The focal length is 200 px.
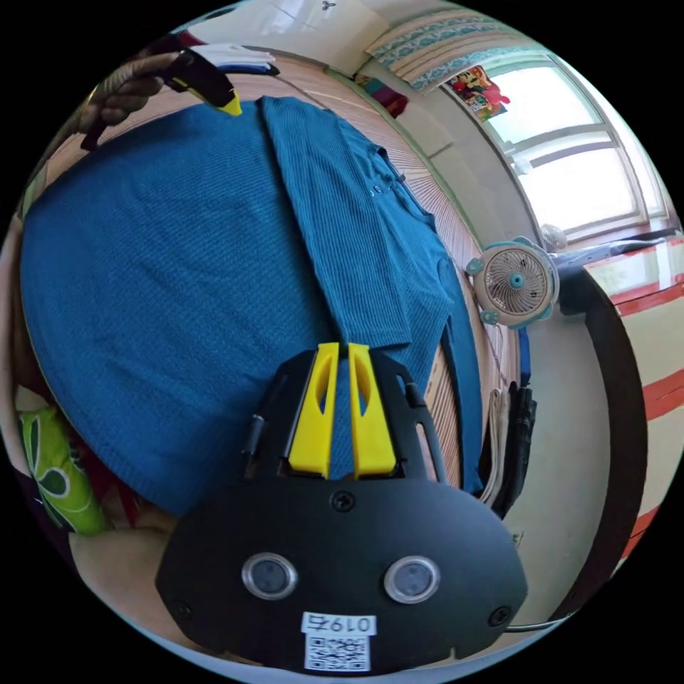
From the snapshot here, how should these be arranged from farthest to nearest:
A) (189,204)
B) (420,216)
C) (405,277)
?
(420,216)
(405,277)
(189,204)

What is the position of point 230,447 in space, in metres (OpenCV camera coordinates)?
(-0.097, 0.085, 0.142)

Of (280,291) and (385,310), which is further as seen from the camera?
(385,310)

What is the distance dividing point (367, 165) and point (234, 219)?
1.144 feet

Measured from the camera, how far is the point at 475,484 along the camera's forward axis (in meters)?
0.43

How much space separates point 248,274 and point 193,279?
5.4 centimetres

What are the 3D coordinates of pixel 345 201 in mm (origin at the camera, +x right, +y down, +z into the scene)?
(1, -228, 269)

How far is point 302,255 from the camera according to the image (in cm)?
21.7

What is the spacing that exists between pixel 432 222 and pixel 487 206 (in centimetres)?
132.5

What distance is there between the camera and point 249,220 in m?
0.18

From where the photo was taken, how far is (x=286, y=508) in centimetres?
4.2

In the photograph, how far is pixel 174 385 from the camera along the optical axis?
12.5 centimetres

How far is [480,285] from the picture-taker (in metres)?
0.65

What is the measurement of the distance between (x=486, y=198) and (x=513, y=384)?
1.49 metres

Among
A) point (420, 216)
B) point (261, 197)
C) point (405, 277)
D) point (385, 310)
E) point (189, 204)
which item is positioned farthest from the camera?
point (420, 216)

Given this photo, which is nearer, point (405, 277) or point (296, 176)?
point (296, 176)

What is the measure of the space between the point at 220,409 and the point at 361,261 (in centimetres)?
24.9

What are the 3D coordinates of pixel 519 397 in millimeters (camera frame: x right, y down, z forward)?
(568, 167, 490)

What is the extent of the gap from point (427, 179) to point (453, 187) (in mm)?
683

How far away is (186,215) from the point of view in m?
0.14

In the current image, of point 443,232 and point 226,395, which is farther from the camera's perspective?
point 443,232

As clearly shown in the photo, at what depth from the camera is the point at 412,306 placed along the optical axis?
1.069ft

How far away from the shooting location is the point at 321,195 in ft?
0.80
